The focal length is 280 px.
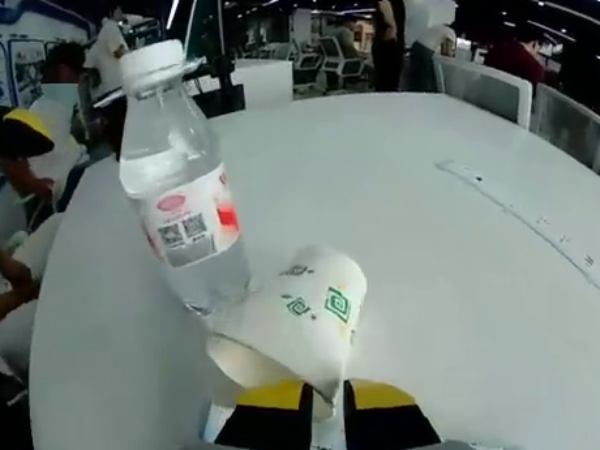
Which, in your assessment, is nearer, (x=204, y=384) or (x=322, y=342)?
(x=322, y=342)

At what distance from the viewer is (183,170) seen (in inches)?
4.92

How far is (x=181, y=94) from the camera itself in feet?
0.386

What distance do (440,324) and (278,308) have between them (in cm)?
13.8

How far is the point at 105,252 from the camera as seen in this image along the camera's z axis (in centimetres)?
27.3

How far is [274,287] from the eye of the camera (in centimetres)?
14.3

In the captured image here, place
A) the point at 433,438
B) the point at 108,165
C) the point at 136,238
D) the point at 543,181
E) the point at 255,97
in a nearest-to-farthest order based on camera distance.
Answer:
the point at 433,438 → the point at 136,238 → the point at 543,181 → the point at 108,165 → the point at 255,97

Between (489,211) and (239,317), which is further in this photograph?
(489,211)

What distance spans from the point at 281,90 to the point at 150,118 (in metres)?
2.312

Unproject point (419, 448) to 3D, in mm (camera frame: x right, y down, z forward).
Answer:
(32, 61, 52)

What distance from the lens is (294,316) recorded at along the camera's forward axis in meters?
0.126

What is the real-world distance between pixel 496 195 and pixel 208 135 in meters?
0.392

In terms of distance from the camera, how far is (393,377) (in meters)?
0.156

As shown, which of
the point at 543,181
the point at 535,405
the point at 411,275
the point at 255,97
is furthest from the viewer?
the point at 255,97

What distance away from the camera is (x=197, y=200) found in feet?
0.430

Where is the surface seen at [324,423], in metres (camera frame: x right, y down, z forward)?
(0.012, 0.114, 0.129)

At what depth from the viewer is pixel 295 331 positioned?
0.120 m

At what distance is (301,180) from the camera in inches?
14.22

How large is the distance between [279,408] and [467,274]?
0.221 meters

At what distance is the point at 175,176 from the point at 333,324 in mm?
108

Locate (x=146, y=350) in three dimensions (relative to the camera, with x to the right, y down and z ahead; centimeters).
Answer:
(-12.5, 9.5, 17.9)

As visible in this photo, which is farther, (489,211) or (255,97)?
(255,97)

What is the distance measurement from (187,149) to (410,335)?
0.625ft
